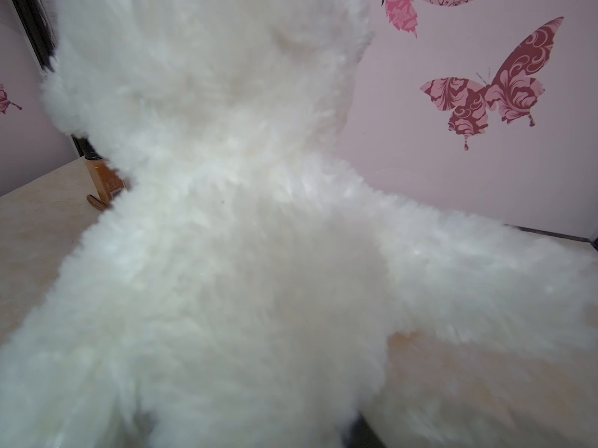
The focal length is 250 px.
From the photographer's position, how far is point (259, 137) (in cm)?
9.2

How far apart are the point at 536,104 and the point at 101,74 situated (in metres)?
0.609

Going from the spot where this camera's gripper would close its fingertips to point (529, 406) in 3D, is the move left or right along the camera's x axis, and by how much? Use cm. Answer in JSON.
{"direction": "right", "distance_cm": 24.0}

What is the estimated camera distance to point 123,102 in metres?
0.080

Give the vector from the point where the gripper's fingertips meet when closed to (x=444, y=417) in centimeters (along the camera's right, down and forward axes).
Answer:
(15.2, 12.8, 17.9)

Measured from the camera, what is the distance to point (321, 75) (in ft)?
0.312

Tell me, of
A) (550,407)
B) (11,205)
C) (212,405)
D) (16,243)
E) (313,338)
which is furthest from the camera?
(11,205)

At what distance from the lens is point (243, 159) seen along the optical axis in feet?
0.298

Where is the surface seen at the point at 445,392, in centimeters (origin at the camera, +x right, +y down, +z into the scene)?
(14.8, 16.2, 29.2)

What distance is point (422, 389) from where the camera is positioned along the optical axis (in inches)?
11.41

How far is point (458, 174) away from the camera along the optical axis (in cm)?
53.0

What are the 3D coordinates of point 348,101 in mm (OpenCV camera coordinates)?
(20, -50, 110)

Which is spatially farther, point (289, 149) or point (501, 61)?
point (501, 61)

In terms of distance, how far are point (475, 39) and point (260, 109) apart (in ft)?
1.650

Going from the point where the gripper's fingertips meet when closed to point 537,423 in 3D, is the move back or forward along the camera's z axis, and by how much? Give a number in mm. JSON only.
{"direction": "forward", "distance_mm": 189}

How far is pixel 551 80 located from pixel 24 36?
103.3 cm

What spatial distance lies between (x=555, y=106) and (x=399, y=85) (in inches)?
9.31

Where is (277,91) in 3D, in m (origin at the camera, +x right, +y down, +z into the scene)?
(-0.008, -0.045, 0.089)

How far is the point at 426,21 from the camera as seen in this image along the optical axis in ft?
1.391

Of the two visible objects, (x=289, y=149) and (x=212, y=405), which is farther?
(x=289, y=149)

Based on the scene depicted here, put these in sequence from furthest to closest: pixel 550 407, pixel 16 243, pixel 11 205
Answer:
pixel 11 205, pixel 16 243, pixel 550 407

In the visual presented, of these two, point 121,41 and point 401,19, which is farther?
point 401,19

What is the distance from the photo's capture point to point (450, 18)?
0.419 meters

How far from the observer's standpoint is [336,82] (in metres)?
0.100

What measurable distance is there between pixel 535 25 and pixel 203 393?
0.593 m

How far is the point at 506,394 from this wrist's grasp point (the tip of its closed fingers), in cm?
32.5
